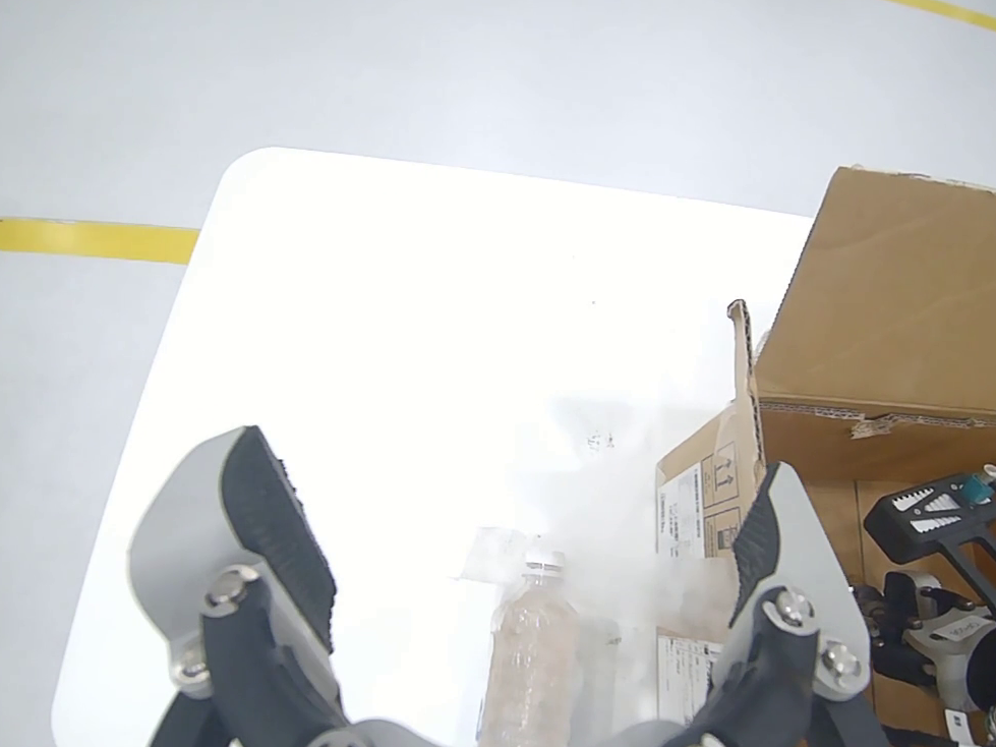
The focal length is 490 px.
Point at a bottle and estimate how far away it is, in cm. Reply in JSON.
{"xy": [532, 686], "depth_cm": 35.4}
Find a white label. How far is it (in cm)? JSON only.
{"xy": [686, 661], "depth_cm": 34.2}
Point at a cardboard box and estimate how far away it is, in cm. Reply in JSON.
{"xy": [948, 328], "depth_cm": 24.7}
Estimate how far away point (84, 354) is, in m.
1.071
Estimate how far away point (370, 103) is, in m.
1.288
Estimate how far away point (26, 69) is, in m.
1.280
